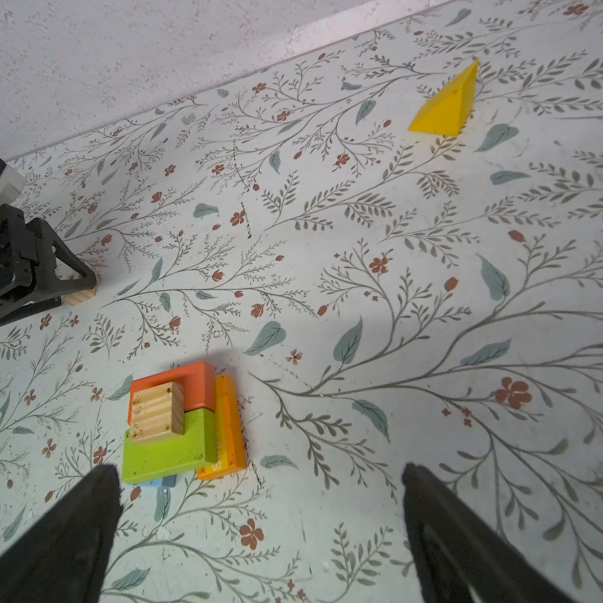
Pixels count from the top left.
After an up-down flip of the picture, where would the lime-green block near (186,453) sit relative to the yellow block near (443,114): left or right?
left
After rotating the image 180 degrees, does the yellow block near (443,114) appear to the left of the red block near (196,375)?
yes
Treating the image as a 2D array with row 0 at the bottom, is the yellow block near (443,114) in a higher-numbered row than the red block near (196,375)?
yes
